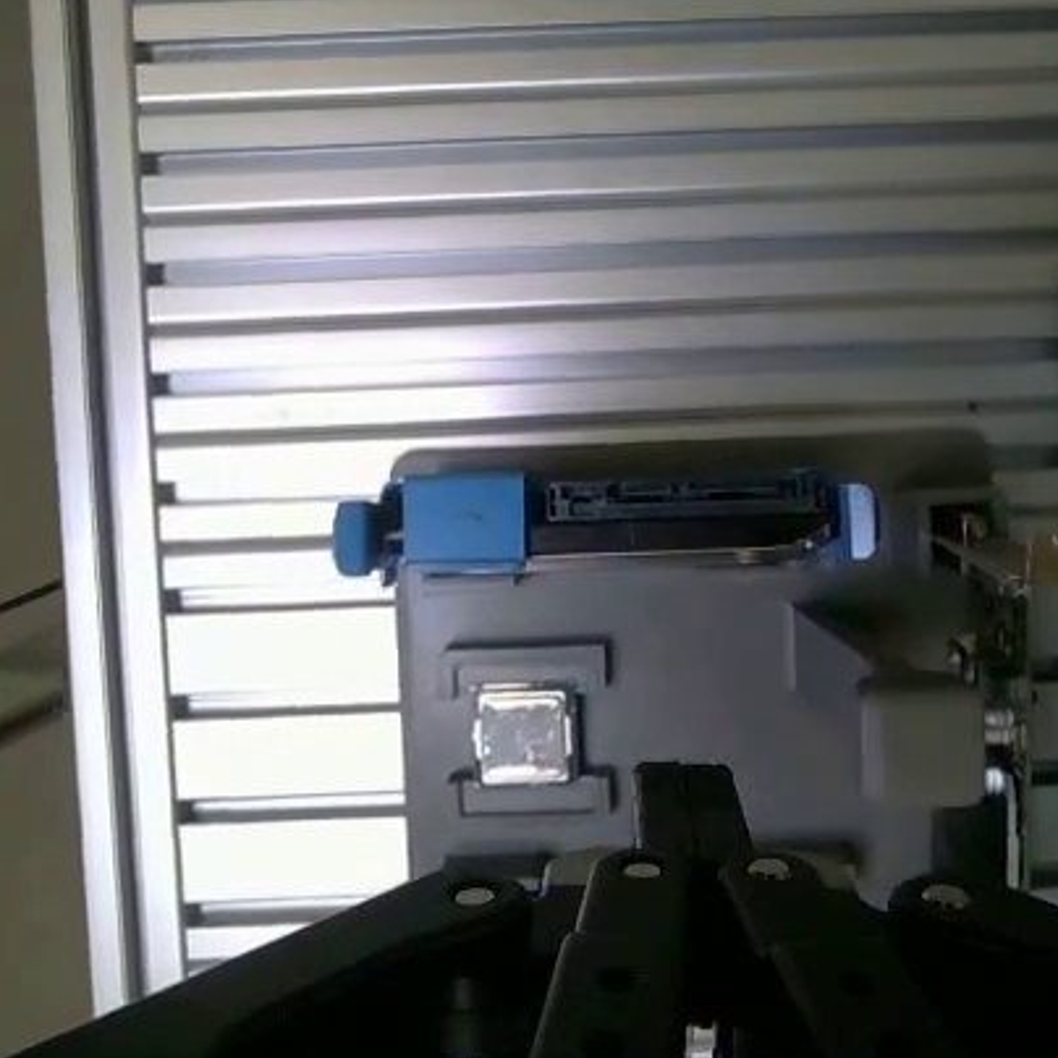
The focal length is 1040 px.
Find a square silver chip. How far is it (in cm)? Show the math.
Location: (522, 724)
Opposite edges: (475, 735), (574, 735)
Size in the image = 574 - 475 = 99 px
Physical size ≈ 3.5 cm
Depth = focal length * physical size / size in the image = 1040 * 3.5 / 99 = 36.8 cm
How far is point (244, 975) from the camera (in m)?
0.09
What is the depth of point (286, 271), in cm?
37.5
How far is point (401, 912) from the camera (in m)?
0.11
